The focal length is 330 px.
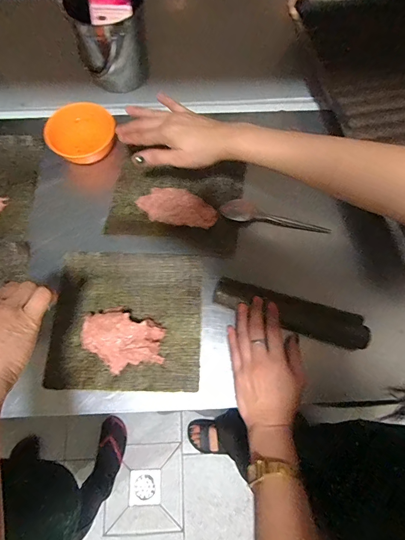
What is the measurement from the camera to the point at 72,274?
0.47 metres

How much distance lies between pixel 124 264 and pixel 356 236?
348mm

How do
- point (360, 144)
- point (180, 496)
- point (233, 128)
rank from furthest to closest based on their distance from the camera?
point (180, 496)
point (233, 128)
point (360, 144)

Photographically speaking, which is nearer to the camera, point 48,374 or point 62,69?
point 48,374

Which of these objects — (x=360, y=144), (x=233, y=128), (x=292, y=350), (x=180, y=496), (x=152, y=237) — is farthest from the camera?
(x=180, y=496)

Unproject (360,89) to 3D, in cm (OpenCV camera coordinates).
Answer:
(26.7, -30.6, 55.4)

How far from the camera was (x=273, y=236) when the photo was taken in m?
0.52

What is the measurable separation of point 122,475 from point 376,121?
1.21 meters

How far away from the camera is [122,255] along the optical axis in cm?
48.2

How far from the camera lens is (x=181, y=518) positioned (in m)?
1.07

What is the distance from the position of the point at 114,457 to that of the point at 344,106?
118.0cm

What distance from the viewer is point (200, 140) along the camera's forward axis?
392 mm

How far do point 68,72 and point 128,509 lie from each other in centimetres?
122.9

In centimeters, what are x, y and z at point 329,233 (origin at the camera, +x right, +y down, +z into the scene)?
(19.4, -5.6, 50.4)

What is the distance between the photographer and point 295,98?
59.7 centimetres

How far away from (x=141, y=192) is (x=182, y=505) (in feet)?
3.46

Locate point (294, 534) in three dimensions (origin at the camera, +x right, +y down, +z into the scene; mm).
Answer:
(78, 226, 289)

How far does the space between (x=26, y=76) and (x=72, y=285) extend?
0.43 meters

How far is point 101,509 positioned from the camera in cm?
104.5

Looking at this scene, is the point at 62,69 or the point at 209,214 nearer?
the point at 209,214

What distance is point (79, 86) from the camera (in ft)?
1.97

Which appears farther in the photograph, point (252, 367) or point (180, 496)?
point (180, 496)

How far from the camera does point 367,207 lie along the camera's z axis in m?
0.36
